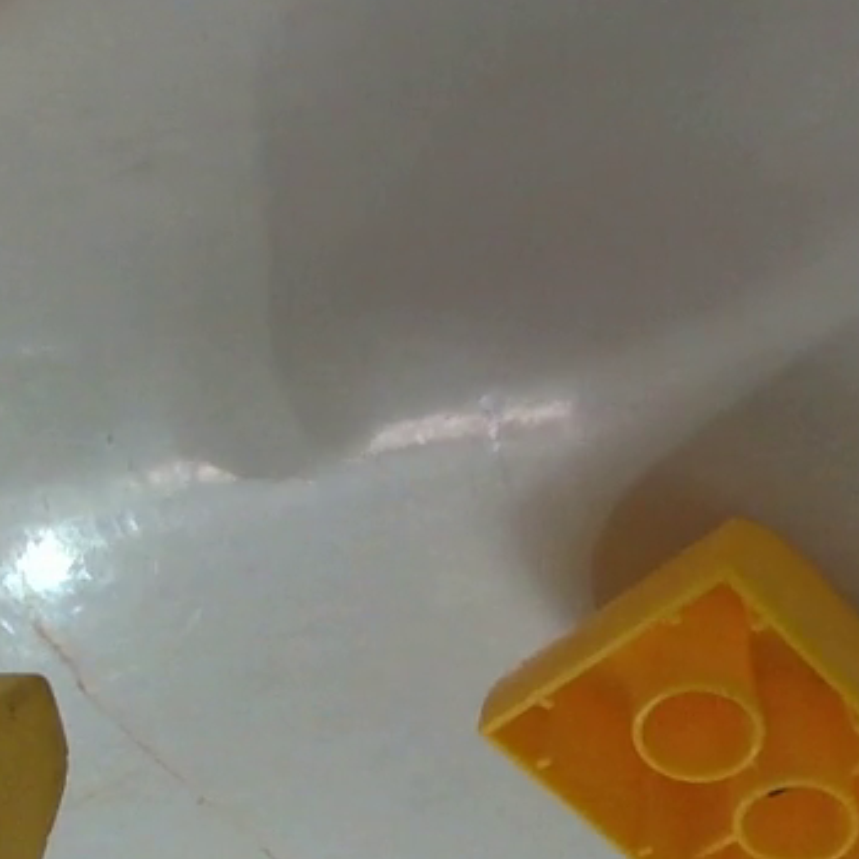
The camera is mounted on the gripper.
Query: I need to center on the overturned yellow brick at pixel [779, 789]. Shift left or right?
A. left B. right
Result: B
